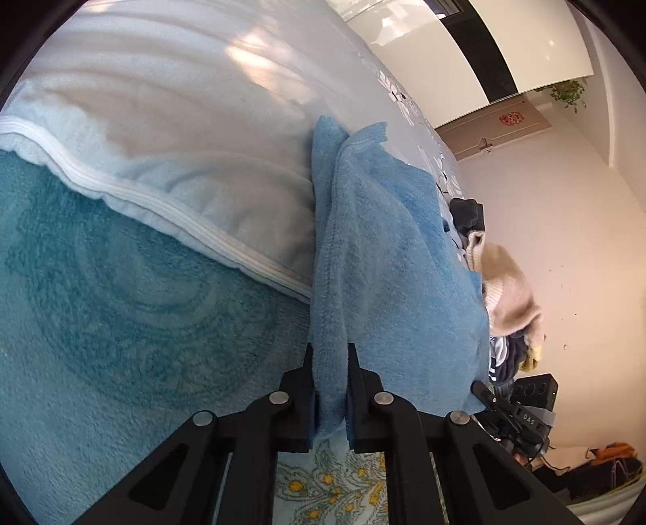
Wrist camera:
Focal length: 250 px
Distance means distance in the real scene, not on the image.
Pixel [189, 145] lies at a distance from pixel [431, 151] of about 0.80 meters.
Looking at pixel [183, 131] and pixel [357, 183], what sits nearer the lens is pixel [183, 131].
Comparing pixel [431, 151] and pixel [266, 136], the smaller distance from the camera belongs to pixel [266, 136].
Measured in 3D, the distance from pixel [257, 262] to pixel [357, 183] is 0.09 meters.
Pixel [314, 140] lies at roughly 0.15 meters from the camera.
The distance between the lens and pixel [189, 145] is 0.08 meters.
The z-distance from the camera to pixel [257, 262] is 0.11 meters.
